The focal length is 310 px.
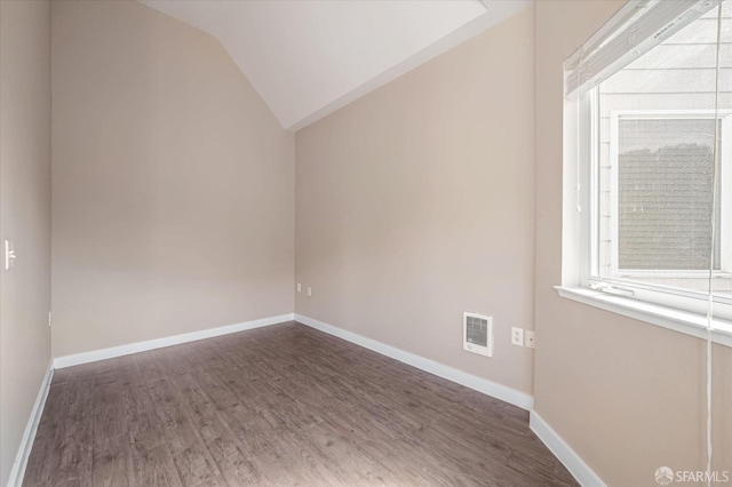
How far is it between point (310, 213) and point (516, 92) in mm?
2574

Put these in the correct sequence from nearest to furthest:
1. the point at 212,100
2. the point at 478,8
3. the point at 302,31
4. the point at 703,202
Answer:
the point at 703,202 → the point at 478,8 → the point at 302,31 → the point at 212,100

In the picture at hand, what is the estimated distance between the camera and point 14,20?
1469 millimetres

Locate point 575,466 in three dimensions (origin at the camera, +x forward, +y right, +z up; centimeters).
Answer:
(143, 96, -102)

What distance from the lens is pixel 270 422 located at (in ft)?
6.23

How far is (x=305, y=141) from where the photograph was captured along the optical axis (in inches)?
155

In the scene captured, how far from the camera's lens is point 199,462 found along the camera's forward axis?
156 centimetres

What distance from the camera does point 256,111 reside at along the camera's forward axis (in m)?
3.79

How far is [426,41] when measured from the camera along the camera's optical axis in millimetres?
2262

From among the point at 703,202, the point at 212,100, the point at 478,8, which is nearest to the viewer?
the point at 703,202

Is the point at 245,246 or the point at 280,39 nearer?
the point at 280,39

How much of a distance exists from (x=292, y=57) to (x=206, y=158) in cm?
140

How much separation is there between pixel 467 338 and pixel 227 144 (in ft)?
10.6

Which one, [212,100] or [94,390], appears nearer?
[94,390]

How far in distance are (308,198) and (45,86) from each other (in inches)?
93.6

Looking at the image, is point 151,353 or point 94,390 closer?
point 94,390

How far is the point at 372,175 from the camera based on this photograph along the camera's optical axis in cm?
307

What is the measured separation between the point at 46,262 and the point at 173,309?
3.58 feet

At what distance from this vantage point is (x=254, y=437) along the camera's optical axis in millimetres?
1756

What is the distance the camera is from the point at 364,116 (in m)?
3.13

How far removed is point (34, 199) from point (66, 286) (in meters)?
1.10

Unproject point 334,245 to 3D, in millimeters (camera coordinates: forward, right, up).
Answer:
(3535, -354, -19)

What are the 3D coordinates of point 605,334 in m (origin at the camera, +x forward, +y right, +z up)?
(1.31, 1.00, -0.38)
